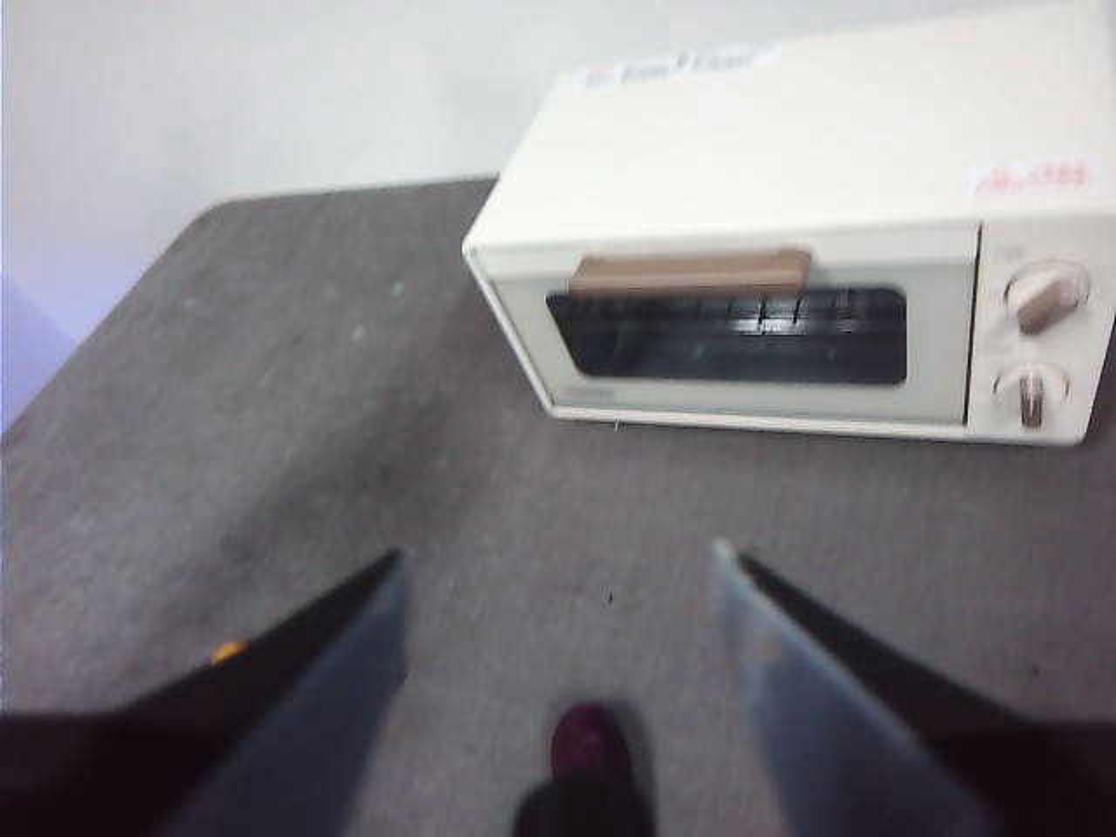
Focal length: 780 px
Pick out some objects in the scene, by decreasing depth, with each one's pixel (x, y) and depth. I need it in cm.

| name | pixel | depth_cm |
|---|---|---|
| dark red object | [590, 740] | 44.3 |
| white toaster oven | [905, 229] | 39.2 |

